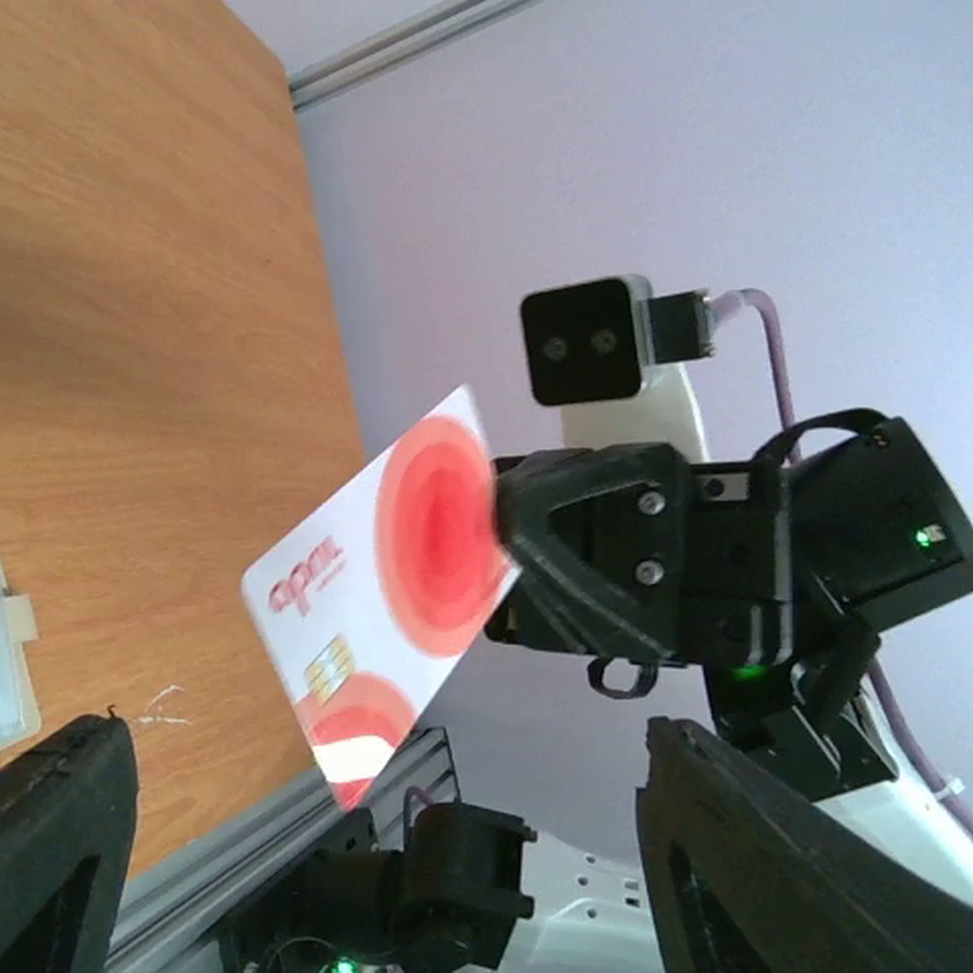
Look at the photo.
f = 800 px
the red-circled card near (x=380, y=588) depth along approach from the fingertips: 6.3 centimetres
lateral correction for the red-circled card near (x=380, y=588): left 0.2 centimetres
